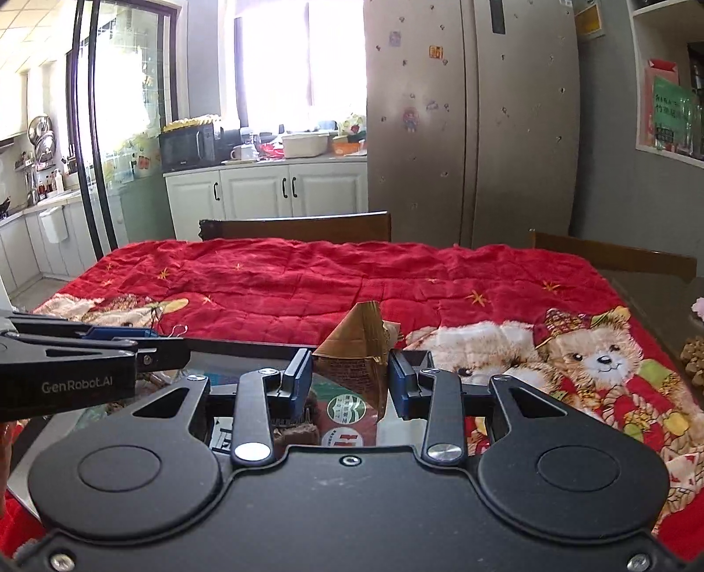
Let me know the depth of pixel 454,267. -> approx. 46.0 centimetres
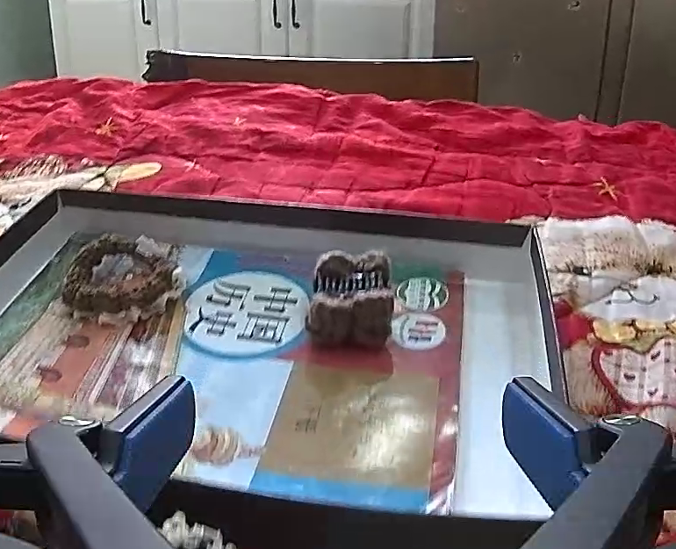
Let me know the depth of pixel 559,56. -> approx. 135.6 centimetres
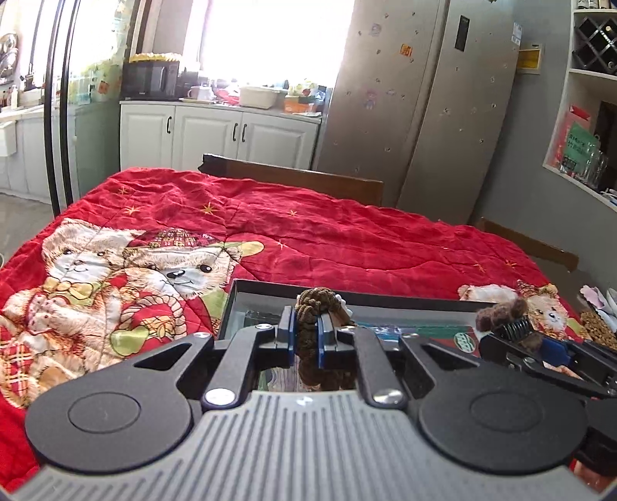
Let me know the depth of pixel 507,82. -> approx. 104.8 centimetres
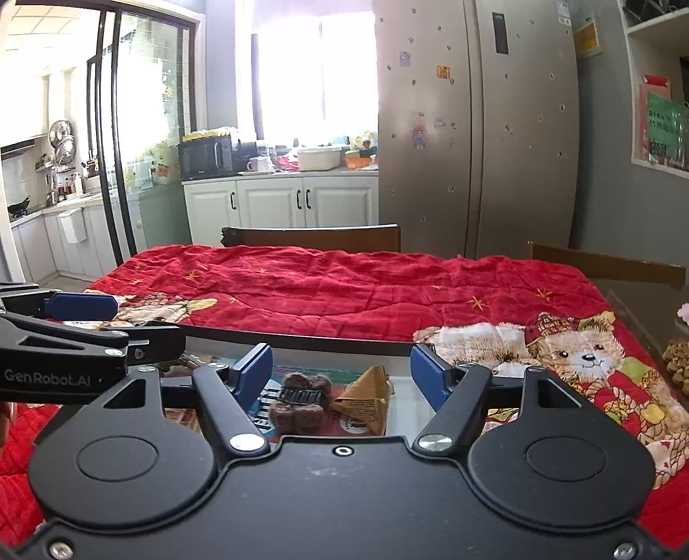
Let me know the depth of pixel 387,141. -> approx. 126.5 centimetres
